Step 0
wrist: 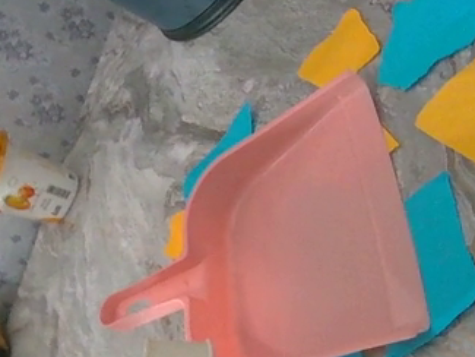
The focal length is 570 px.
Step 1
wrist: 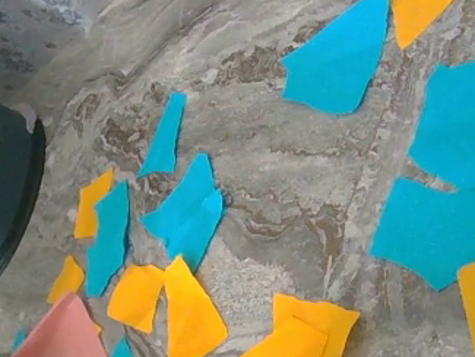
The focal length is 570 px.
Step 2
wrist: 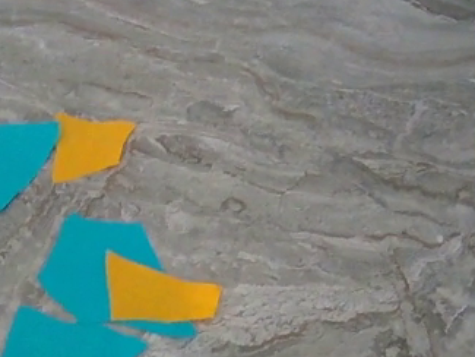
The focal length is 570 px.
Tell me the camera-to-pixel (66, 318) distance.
281 mm.
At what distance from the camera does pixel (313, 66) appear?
438 mm.
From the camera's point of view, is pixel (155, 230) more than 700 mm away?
No.
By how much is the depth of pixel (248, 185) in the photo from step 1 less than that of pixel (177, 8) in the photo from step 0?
114 mm.
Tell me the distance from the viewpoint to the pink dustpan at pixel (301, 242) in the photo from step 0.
310 mm.
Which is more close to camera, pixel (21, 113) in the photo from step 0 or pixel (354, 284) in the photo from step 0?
Pixel (354, 284) in the photo from step 0.
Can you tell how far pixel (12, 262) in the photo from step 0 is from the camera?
714 mm.
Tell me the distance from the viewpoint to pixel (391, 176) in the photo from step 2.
379 mm.
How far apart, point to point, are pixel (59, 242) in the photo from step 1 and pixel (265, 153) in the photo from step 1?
256 mm.
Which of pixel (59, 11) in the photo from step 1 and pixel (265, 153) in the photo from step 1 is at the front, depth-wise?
Pixel (265, 153) in the photo from step 1.
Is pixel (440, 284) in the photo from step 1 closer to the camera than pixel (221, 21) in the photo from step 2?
Yes.
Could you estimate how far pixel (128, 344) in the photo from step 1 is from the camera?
388 mm.
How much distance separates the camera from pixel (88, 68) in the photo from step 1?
618 mm.
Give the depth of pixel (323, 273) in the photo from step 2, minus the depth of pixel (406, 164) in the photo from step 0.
49 mm.
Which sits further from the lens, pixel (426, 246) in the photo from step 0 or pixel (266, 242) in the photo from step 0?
Pixel (266, 242) in the photo from step 0.
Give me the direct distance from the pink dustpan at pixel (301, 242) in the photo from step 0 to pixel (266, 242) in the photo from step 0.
28 mm.
